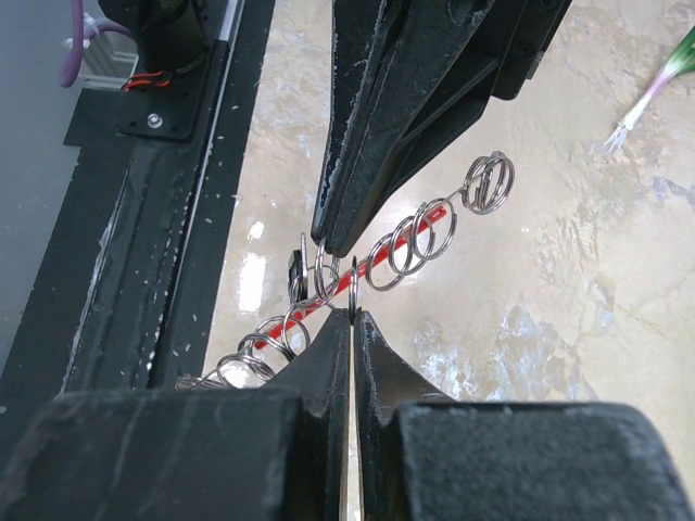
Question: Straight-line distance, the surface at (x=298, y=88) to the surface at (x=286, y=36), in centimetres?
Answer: Approx. 7.2 cm

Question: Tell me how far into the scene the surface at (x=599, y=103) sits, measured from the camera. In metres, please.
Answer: Approx. 0.459 m

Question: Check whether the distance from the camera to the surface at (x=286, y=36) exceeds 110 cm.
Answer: No

